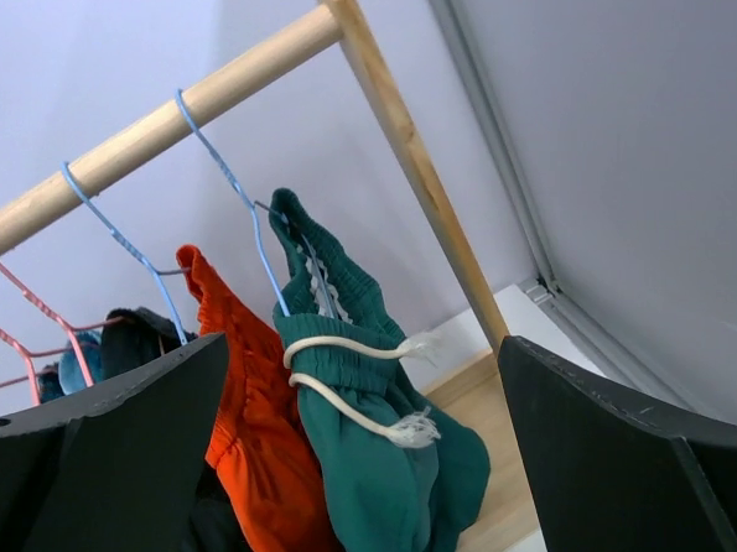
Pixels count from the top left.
viewer distance to the teal-green shorts @ (384, 469) (centimetres): 27
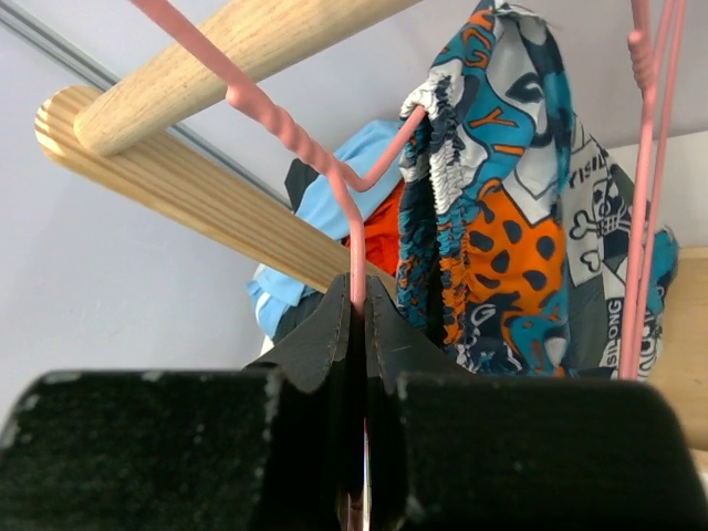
viewer distance to point (220, 312) (centimetres): 92
